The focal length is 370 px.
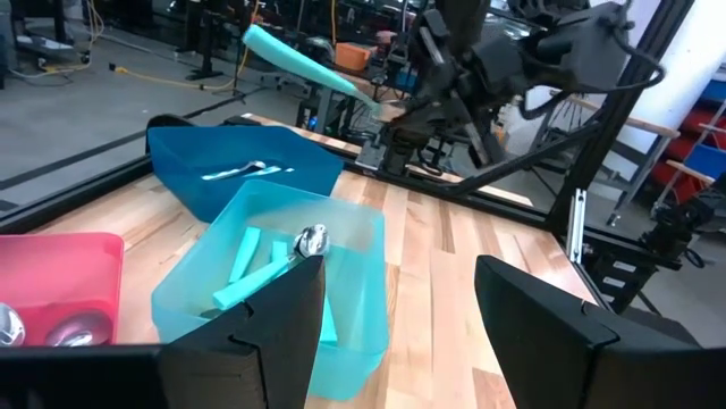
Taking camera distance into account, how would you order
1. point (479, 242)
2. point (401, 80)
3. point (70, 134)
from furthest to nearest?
point (70, 134)
point (401, 80)
point (479, 242)

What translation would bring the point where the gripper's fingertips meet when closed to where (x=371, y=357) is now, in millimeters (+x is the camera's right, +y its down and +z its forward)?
(-7, 94, 169)

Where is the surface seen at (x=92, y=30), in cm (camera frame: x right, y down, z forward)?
(-293.7, -190.4, 389.3)

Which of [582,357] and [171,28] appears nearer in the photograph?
[582,357]

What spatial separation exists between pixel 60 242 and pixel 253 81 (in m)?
4.61

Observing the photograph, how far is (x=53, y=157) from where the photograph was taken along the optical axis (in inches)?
79.08

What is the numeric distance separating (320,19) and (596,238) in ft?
12.92

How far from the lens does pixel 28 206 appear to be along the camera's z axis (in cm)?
39.2

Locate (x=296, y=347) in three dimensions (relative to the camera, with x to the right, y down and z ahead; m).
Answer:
(-0.015, 0.029, 0.077)

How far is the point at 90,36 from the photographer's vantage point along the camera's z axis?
12.654 feet

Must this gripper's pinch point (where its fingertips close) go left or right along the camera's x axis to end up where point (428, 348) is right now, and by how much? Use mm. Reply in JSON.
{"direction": "right", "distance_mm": 55}

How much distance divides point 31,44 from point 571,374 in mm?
4457

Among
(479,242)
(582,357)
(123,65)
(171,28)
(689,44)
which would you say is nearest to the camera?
(582,357)

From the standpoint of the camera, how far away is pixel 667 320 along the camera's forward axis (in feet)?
7.35

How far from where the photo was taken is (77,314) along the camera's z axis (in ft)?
1.00

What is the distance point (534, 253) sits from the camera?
0.66 m

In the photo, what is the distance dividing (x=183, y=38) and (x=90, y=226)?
5260mm

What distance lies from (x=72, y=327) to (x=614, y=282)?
0.92 metres

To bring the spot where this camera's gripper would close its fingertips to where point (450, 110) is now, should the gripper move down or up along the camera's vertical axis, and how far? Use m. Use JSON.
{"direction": "up", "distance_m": 0.124}

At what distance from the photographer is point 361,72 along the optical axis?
214.5 cm

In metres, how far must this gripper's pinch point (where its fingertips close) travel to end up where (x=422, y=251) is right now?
0.47

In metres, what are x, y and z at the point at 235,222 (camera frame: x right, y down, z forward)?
(-0.157, 0.017, 0.440)

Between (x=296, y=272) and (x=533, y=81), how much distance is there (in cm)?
37.1

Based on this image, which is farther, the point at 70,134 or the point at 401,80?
the point at 70,134

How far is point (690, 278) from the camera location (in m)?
2.98

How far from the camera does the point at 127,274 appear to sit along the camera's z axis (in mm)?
370
